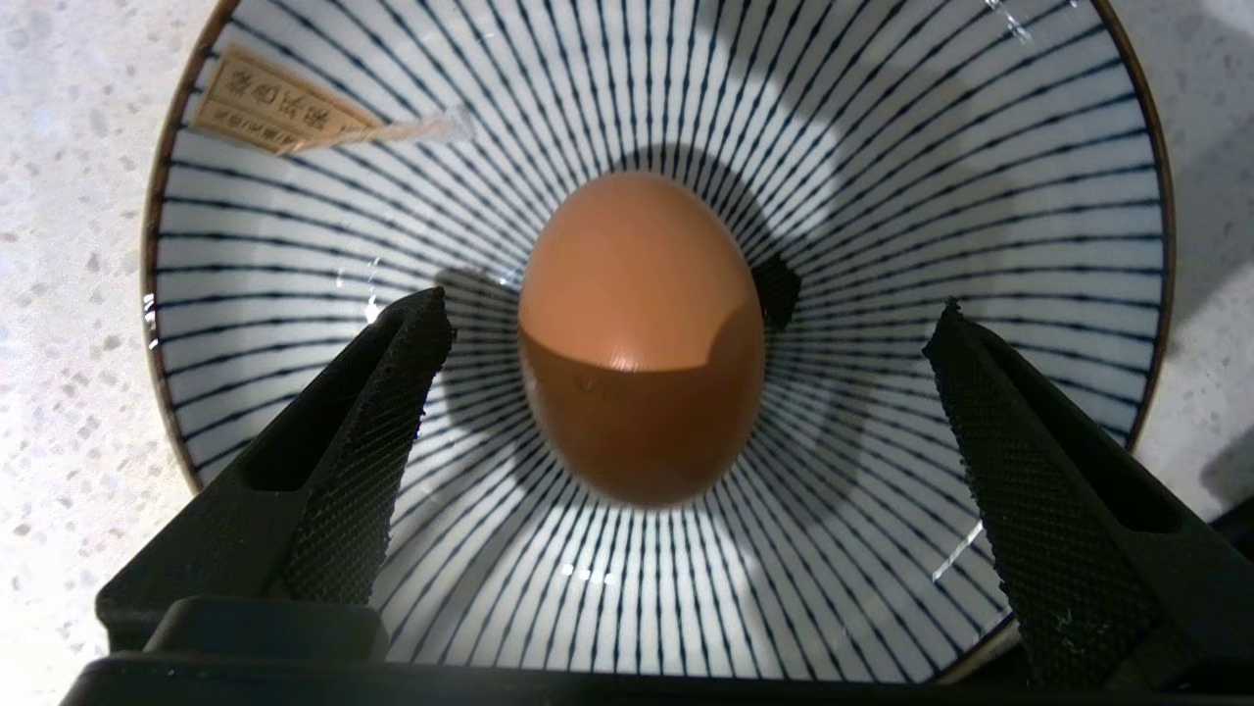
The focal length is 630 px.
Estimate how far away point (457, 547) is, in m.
0.14
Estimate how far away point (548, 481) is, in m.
0.14
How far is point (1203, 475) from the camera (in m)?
0.15
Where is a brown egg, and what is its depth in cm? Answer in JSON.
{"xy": [642, 339], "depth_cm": 9.3}
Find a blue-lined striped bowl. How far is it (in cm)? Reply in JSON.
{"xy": [916, 145], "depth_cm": 11.8}
